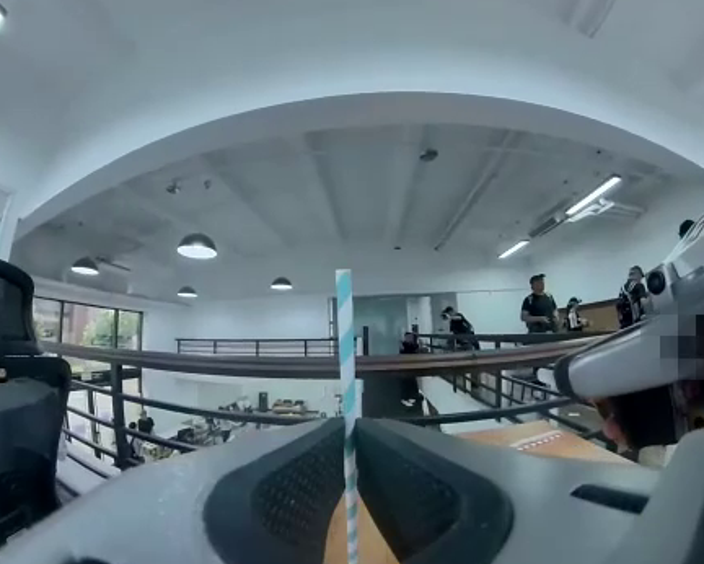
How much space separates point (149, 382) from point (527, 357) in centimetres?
857.6

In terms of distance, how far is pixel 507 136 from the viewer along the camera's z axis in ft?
8.799

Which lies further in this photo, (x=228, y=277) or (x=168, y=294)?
(x=228, y=277)

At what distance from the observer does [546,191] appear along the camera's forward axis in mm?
3809

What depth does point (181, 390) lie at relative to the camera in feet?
19.035

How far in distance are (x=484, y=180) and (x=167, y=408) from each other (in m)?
4.695

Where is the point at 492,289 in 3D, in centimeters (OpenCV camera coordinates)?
(379.4, 15.7, 611.5)

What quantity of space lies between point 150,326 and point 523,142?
8801mm

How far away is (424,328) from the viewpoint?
240.42 inches

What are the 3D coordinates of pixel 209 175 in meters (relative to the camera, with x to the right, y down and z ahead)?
(-2.205, -1.698, 3.386)

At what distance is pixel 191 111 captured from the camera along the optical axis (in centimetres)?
112.5

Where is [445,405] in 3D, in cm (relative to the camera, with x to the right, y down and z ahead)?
(157.9, 204.1, 367.2)

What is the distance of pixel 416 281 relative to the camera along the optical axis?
6.261 meters

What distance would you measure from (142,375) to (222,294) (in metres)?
3.578

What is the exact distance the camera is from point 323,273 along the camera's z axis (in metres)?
6.341

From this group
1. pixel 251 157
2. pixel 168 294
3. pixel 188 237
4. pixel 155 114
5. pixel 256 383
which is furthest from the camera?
pixel 256 383

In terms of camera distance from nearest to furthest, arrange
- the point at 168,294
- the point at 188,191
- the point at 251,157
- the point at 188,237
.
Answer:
the point at 188,237, the point at 251,157, the point at 188,191, the point at 168,294

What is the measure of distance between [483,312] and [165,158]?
6.925m

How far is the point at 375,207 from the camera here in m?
4.854

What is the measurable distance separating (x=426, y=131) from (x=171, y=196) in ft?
13.746

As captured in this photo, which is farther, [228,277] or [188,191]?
[228,277]

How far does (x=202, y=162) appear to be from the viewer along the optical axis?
3024 millimetres
